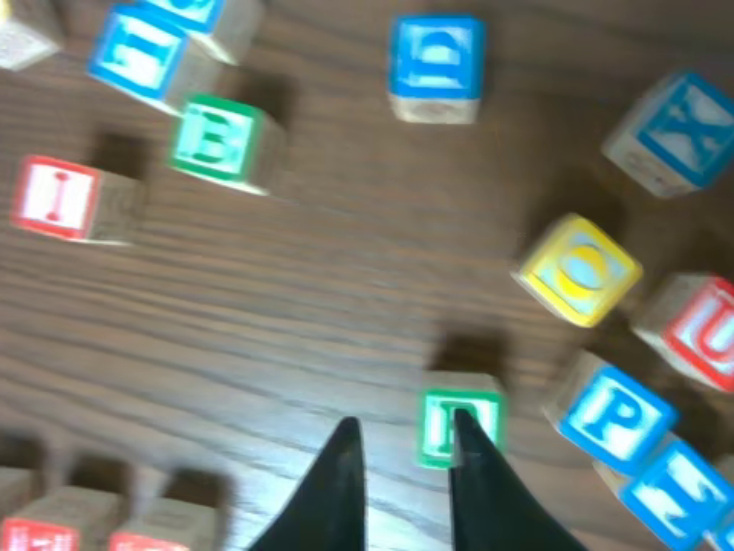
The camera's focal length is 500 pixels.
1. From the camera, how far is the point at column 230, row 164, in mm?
Somewhere near 190 mm.
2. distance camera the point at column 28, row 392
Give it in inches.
It's about 9.4 in away.
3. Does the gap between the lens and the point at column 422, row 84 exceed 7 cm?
Yes.
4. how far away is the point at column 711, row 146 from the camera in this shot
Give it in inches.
That's 6.4 in.
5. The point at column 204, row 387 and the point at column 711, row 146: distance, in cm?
I get 22.3 cm.
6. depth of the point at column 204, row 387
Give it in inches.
The camera is 8.9 in from the point at column 204, row 387.
